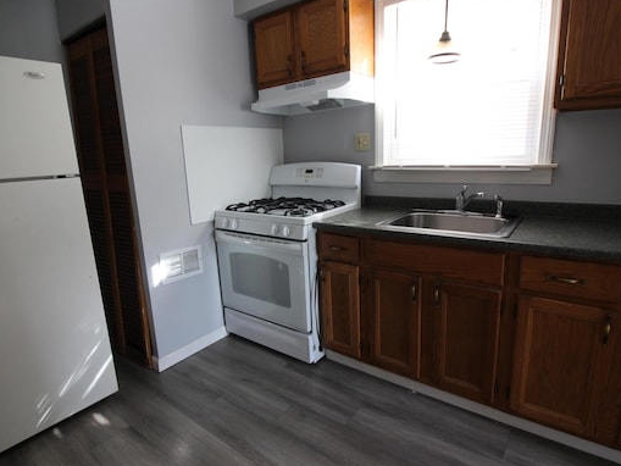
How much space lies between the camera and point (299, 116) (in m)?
2.90

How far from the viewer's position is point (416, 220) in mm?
2319

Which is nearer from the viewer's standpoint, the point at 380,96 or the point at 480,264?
the point at 480,264

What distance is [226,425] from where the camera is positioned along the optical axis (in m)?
1.86

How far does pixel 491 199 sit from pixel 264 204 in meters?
1.44

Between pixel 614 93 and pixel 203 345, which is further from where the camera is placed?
pixel 203 345

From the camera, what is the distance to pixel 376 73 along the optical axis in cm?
246

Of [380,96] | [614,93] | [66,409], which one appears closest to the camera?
[614,93]

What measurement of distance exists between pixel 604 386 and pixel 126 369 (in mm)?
2533

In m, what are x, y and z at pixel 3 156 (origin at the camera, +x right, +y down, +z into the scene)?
(-1.31, -0.32, 1.57)

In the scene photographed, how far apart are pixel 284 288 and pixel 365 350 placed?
60cm

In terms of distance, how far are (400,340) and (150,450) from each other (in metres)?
1.32

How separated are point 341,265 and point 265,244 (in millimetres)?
506

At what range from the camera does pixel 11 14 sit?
2.27 m

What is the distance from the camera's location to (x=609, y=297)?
1397 millimetres

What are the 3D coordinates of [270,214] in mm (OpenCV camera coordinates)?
(-249, -117, 2307)

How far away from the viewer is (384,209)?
2520mm

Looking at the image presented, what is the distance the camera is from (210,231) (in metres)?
2.58

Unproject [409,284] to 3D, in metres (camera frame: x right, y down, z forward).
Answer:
(0.50, 0.26, 1.89)

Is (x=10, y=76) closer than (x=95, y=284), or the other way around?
(x=10, y=76)

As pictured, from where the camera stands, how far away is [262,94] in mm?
2659

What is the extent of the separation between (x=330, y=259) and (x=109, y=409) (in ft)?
4.77

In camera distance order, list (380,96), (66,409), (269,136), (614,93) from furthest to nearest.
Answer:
(269,136), (380,96), (66,409), (614,93)
